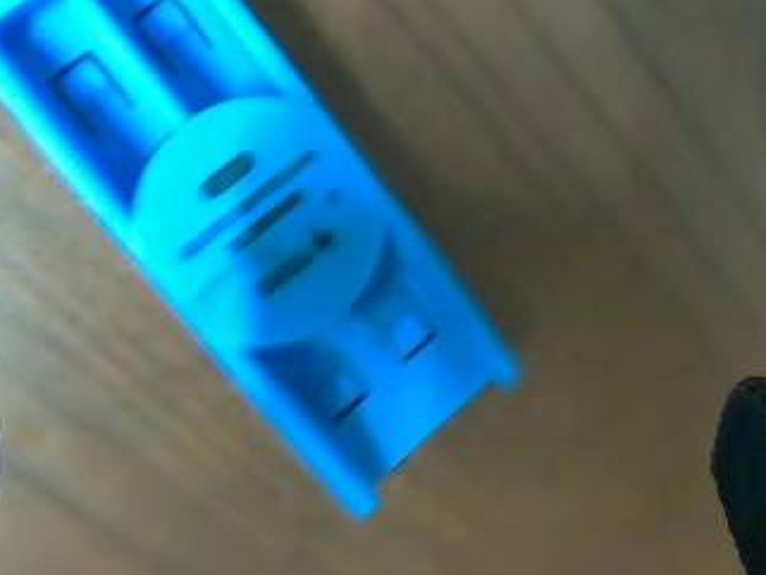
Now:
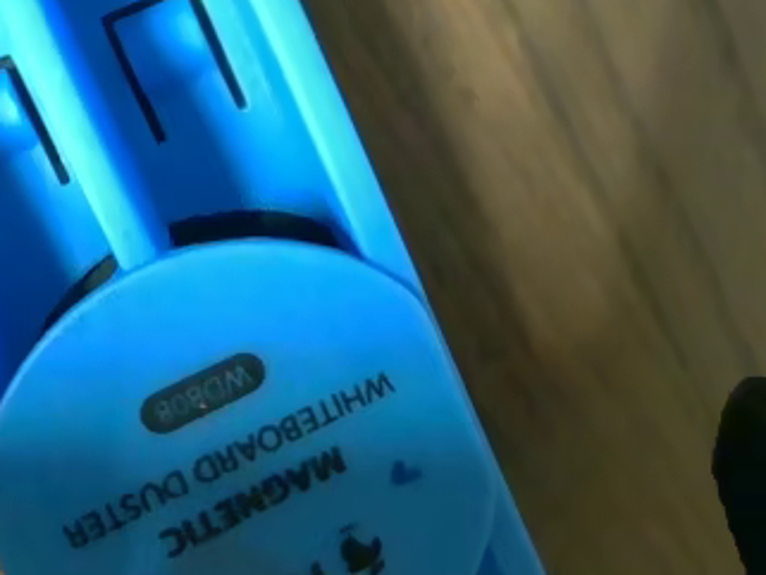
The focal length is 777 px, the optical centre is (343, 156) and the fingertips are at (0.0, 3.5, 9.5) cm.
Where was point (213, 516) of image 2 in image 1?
[249, 233]
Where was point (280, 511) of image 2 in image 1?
[279, 225]
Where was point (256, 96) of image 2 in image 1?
[217, 40]
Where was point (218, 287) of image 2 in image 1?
[221, 124]
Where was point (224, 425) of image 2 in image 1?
[242, 189]
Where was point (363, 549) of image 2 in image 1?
[322, 237]
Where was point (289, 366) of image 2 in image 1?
[265, 154]
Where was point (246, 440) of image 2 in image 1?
[255, 193]
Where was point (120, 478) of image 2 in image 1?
[199, 223]
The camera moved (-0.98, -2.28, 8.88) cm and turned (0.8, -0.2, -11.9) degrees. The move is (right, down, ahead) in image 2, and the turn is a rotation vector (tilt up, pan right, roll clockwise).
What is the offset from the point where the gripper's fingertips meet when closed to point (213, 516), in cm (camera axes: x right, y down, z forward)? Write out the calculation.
Same point in image 1: (249, 233)
Lens distortion: small
With the camera's turn undone = (249, 233) rotated by (-0.8, 0.2, 11.9) degrees = (237, 223)
Parallax in y = 223 - 516 = -293 px
Pixels from centre = 223 - 156 = 67 px
Depth = (focal length · move down - pixels from centre · move ahead) / parallax = (777 · (-2.28) - 67 · 8.88) / (-293) = (-1771.56 - 594.96) / (-293) = -2366.52 / (-293) = 8.1 cm
Right of the camera = (x - centre x) · depth / focal length = (213 - 343) · 8.1 / 777 = -1.4 cm
Down from the camera = (y - centre y) · depth / focal length = (516 - 156) · 8.1 / 777 = 3.8 cm
From the fingertips = (right, down, depth) - fingertips = (-1.4, 3.8, 8.1) - (0.0, 3.5, 9.5) = (-1.4, 0.3, -1.4) cm
Would closing now pinch that exact spot? yes
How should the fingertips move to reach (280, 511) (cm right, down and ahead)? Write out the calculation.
Same point in image 1: (279, 225)
Lens distortion: small
With the camera's turn undone = (279, 225) rotated by (-0.8, 0.2, 11.9) degrees = (268, 221)
Parallax in y = 221 - 511 = -290 px
Pixels from centre = 221 - 156 = 65 px
Depth = (focal length · move down - pixels from centre · move ahead) / parallax = (777 · (-2.28) - 65 · 8.88) / (-290) = (-1771.56 - 577.2) / (-290) = -2348.76 / (-290) = 8.1 cm
Right of the camera = (x - centre x) · depth / focal length = (280 - 343) · 8.1 / 777 = -0.7 cm
Down from the camera = (y - centre y) · depth / focal length = (511 - 156) · 8.1 / 777 = 3.7 cm
From the fingertips = (right, down, depth) - fingertips = (-0.7, 3.7, 8.1) - (0.0, 3.5, 9.5) = (-0.7, 0.2, -1.4) cm
Would closing now pinch that exact spot? yes
